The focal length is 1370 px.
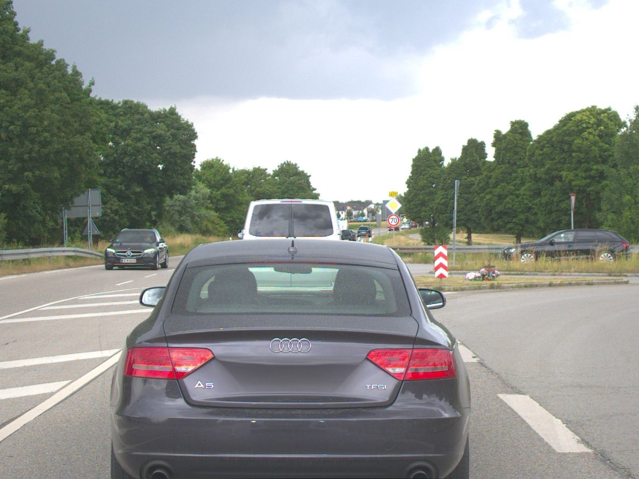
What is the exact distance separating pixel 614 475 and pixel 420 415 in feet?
8.69

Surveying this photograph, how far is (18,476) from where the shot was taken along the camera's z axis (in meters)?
8.13

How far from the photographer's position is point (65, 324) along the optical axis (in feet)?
67.6

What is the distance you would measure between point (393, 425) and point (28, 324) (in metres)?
15.1

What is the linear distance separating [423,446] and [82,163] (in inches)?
2126

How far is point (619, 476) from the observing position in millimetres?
8149

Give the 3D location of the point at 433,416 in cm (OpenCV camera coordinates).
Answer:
(51, 79, 613)

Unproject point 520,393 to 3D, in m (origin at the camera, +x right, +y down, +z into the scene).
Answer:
(1.80, 1.37, 12.22)

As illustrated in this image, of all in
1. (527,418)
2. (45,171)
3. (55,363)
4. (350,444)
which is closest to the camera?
(350,444)

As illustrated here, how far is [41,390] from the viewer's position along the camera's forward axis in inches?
488

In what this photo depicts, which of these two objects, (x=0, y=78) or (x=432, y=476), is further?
(x=0, y=78)

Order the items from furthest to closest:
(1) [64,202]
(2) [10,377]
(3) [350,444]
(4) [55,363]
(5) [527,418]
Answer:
(1) [64,202], (4) [55,363], (2) [10,377], (5) [527,418], (3) [350,444]

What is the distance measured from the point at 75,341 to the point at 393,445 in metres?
12.0

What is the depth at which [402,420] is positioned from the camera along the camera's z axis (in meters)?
6.09

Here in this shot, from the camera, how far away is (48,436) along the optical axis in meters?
9.69

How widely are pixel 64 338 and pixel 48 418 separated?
7.45m

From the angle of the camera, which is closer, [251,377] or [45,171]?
[251,377]

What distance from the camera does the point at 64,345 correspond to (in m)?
16.9

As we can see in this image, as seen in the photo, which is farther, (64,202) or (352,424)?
(64,202)

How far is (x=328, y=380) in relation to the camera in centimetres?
610

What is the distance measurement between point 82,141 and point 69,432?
48934mm

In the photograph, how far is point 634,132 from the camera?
253 ft

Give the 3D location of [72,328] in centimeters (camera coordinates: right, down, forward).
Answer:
(-355, 128, 1975)
